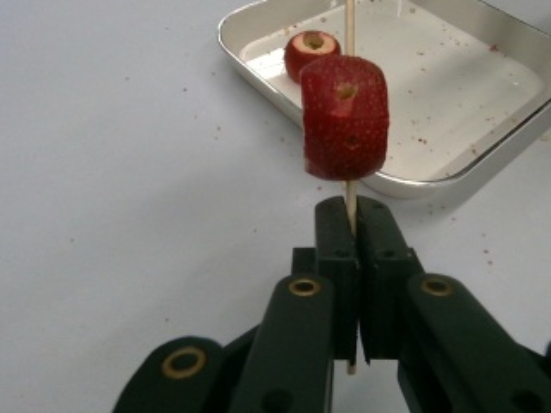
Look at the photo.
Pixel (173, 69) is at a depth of 20.8 centimetres.
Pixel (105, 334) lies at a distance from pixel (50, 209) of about 6.1 centimetres.
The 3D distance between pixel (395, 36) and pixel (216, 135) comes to 12.8 centimetres.
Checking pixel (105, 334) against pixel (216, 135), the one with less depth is pixel (105, 334).
